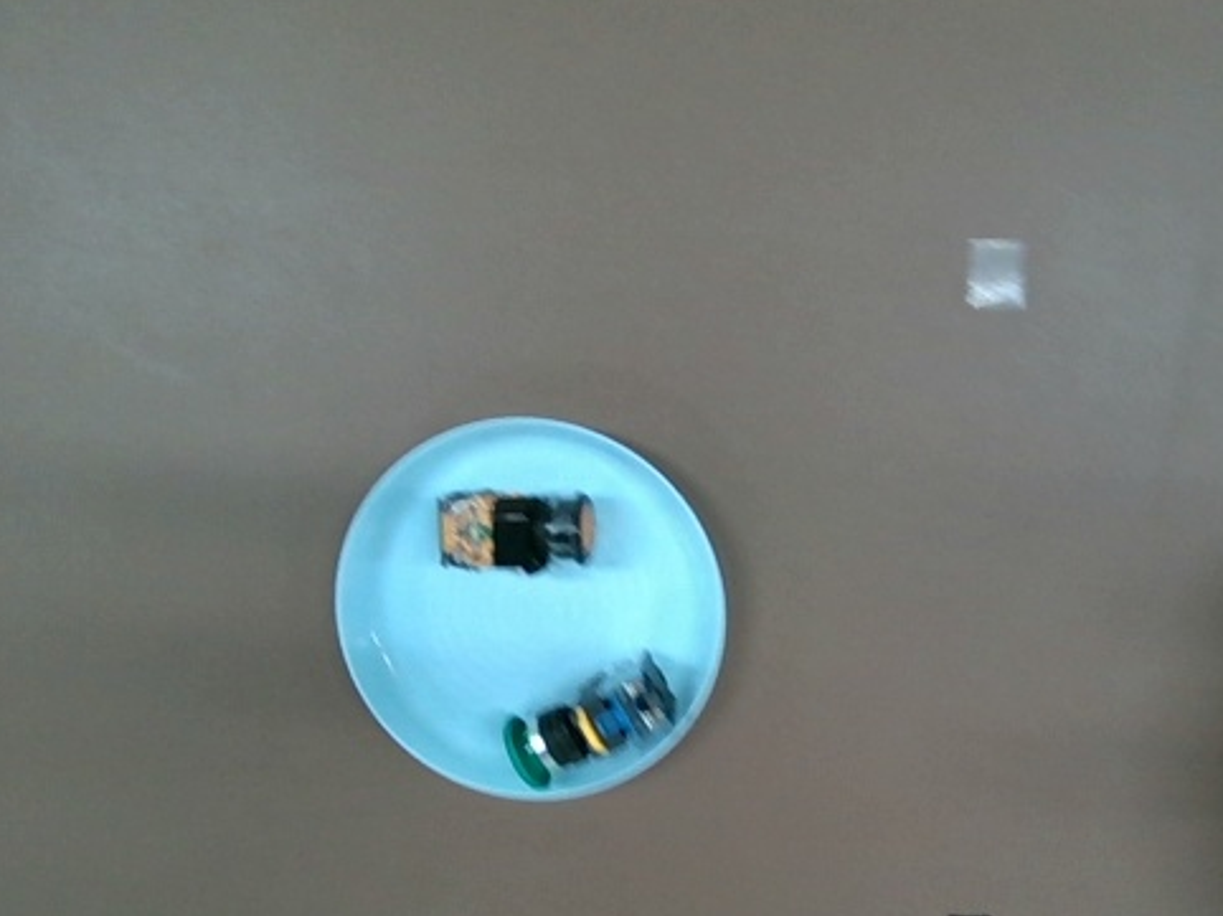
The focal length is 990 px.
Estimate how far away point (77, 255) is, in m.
0.46
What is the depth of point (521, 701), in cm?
49.2
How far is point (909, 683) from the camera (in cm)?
49.0
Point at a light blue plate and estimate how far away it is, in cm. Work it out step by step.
Location: (452, 650)
Opposite edges: (336, 608), (724, 608)
Apparent size = 724 - 336 = 388 px
Physical size: about 18.6 cm
Depth = focal length * physical size / apparent size = 990 * 18.6 / 388 = 47.5 cm
